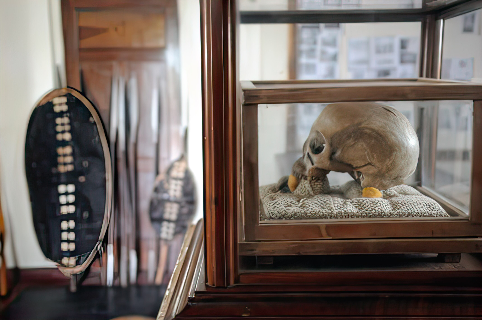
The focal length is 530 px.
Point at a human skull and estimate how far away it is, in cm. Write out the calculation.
Position in the image: (361, 144)
Edges: (306, 140), (418, 148)
Size in the image = sqrt((418 - 306)**2 + (148 - 140)**2) = 112 px
Physical size ~ 17.2 cm
Distance from the camera = focal length * physical size / size in the image = 530 * 17.2 / 112 = 81.4 cm
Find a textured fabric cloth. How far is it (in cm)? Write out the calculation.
Position in the image: (346, 206)
Edges: (260, 202), (447, 213)
Size in the image = sqrt((447 - 260)**2 + (213 - 202)**2) = 187 px
Physical size ~ 29.0 cm
Distance from the camera = focal length * physical size / size in the image = 530 * 29.0 / 187 = 82.2 cm
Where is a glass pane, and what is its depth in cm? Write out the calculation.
Position in the image: (357, 147)
Edges: (259, 162), (470, 153)
Size in the image = sqrt((470 - 259)**2 + (162 - 153)**2) = 211 px
Physical size ~ 32.6 cm
Distance from the camera = focal length * physical size / size in the image = 530 * 32.6 / 211 = 81.9 cm
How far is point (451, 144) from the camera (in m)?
0.83
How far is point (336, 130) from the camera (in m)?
0.82
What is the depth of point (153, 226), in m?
1.15
